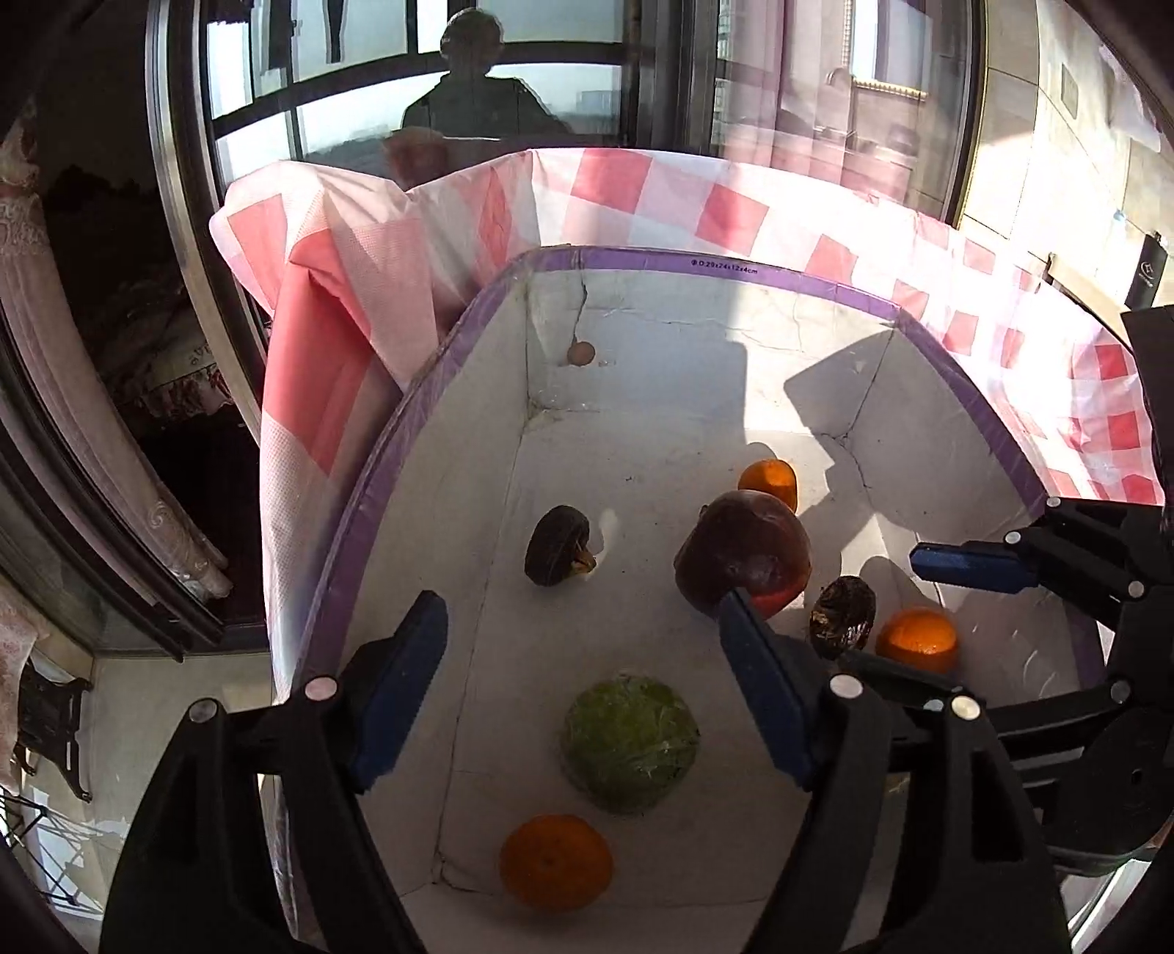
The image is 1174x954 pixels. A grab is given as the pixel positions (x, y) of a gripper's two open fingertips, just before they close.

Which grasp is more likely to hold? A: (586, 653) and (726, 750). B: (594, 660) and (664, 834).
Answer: B

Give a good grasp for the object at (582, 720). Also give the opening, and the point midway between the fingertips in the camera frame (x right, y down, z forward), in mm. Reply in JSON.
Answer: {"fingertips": [[554, 692], [702, 788]], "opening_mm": 77, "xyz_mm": [18, 108, 167]}

